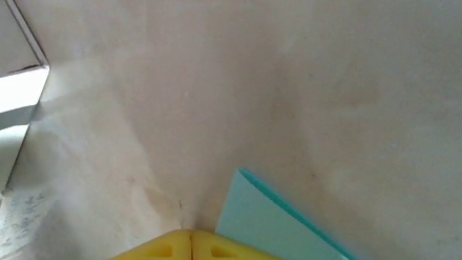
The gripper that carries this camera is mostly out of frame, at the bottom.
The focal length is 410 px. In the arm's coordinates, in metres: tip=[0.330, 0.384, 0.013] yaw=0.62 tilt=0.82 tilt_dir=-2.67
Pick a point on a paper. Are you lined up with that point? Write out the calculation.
Paper: at (254, 213)
Spot straight below the gripper: (197, 248)
Gap right in the picture ≈ 0.016 m
Gap up in the picture ≈ 0.018 m
Picture right, in the arm's axes = (cos(yaw), sin(yaw)) = (cos(0.62), sin(0.62)) = (0.814, 0.581)
Picture up, in the arm's axes = (-sin(yaw), cos(yaw)) = (-0.581, 0.814)
Move = gap right × picture right + gap up × picture up = 0.016 × (0.814, 0.581) + 0.018 × (-0.581, 0.814) = (0.003, 0.024) m
Goal = tip + move = (0.330, 0.384) + (0.003, 0.024) = (0.333, 0.408) m
Length of the move = √(0.003² + 0.024²) = 0.024 m
Lined up (within 0.02 m)? 0.024 ≥ 0.02, so no
